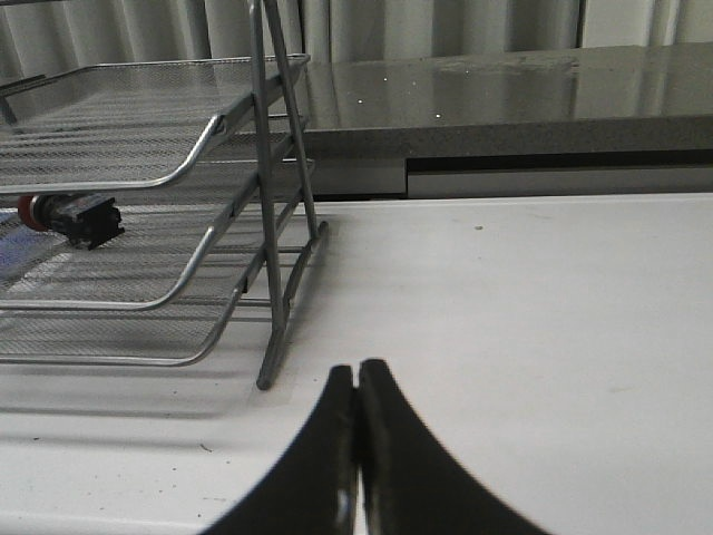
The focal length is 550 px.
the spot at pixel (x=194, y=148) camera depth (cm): 33.1
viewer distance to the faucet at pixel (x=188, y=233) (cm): Not in view.
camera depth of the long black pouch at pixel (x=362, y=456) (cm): Can't see any long black pouch.
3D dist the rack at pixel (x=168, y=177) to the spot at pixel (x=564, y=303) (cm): 33.4
